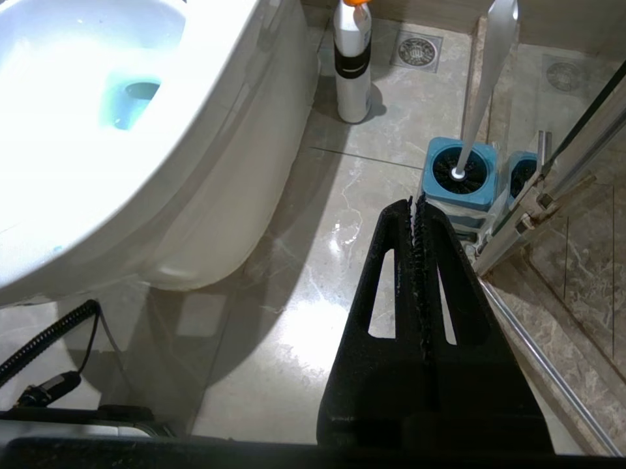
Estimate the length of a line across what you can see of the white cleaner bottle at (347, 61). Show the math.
Physical size ≈ 5.6 cm
Endpoints: (334, 61), (369, 61)
Size in pixels = 369 - 334 = 35 px
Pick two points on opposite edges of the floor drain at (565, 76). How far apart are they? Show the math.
Physical size ≈ 7.1 cm
Endpoints: (546, 78), (579, 76)
Size in pixels = √((579 - 546)² + (78 - 76)²) = 33 px
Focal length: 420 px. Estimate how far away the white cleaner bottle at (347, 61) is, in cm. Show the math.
Depth = focal length × physical size / size in pixels = 420 × 5.6 / 35 = 67.2 cm
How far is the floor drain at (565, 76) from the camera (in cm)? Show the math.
Depth = focal length × physical size / size in pixels = 420 × 7.1 / 33 = 90.4 cm
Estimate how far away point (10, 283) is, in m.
0.292
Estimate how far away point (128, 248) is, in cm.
37.0
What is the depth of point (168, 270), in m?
0.593
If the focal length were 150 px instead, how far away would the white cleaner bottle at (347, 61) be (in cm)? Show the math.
Depth = focal length × physical size / size in pixels = 150 × 5.6 / 35 = 24.0 cm
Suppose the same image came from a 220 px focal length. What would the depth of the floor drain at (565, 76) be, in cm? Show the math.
Depth = focal length × physical size / size in pixels = 220 × 7.1 / 33 = 47.3 cm
